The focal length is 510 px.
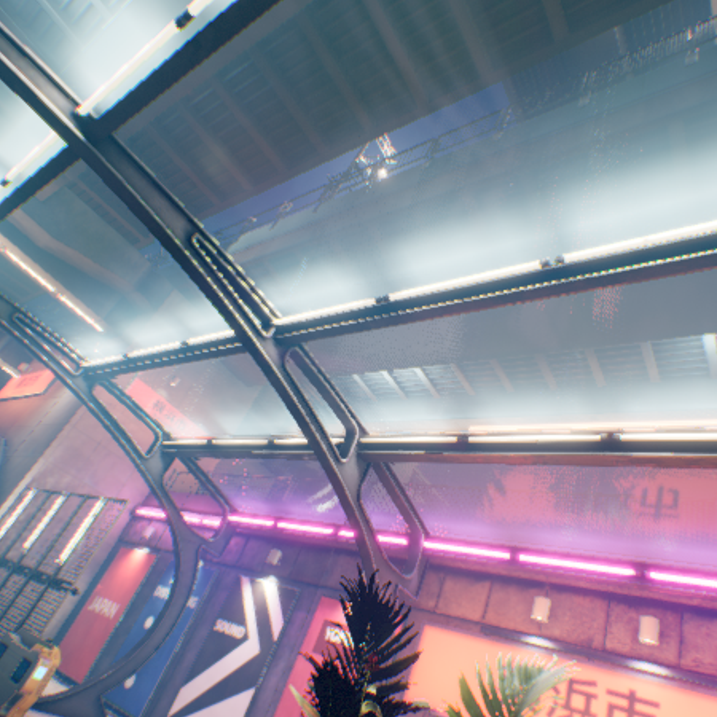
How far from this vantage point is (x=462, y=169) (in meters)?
15.8

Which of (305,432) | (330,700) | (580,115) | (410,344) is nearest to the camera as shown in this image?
(330,700)

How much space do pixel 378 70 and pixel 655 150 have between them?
7.17m

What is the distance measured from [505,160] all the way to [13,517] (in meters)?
18.9

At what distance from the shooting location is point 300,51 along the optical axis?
46.4 ft

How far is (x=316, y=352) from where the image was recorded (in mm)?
21473

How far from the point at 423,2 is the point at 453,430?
15.2 meters

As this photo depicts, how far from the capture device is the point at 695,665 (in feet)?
25.5

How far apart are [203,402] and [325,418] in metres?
6.13

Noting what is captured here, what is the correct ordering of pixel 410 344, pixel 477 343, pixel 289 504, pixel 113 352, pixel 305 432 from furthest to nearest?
pixel 113 352
pixel 410 344
pixel 477 343
pixel 289 504
pixel 305 432

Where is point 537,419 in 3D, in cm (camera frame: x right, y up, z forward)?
(695, -244, 1927)

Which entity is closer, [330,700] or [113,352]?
[330,700]

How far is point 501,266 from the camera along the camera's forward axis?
16270mm

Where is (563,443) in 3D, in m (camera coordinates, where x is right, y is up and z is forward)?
(3.12, -1.32, 7.53)

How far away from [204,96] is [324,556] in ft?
45.5

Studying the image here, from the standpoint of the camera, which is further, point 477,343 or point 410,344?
point 410,344

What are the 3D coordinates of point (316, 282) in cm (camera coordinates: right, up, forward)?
(-160, 283, 2029)

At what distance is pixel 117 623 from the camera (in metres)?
16.6

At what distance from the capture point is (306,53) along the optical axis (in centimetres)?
1413

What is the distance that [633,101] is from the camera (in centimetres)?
1291

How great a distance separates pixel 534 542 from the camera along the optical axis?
1082cm

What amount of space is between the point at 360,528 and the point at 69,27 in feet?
53.9

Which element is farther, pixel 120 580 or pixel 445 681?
pixel 120 580
